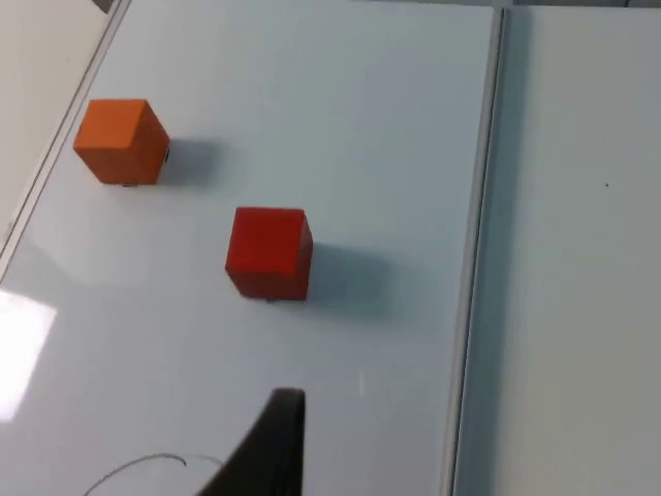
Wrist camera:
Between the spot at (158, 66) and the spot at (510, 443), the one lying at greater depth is the spot at (158, 66).
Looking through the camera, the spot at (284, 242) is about 43 cm away.
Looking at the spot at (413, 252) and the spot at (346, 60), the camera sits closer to the spot at (413, 252).
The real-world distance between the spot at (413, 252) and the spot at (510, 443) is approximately 15 cm.
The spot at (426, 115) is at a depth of 53 cm.
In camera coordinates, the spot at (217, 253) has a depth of 50 cm.
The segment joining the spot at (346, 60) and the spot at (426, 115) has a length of 10 cm.
